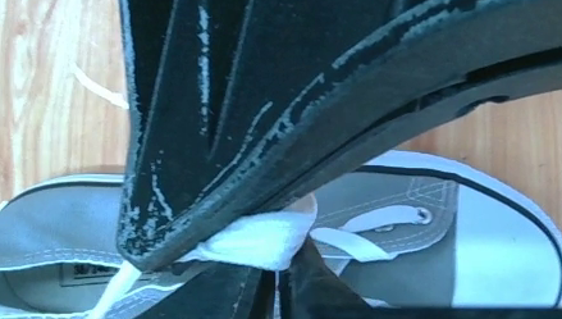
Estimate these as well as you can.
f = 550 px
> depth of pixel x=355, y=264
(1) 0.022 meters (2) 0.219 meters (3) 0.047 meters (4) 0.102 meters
2
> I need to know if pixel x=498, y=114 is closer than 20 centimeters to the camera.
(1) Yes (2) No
2
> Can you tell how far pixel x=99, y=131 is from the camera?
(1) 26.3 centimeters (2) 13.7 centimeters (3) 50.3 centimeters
1
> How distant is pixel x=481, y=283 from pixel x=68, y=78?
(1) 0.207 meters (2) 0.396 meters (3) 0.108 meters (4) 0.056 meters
1
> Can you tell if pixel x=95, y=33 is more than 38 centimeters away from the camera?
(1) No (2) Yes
1
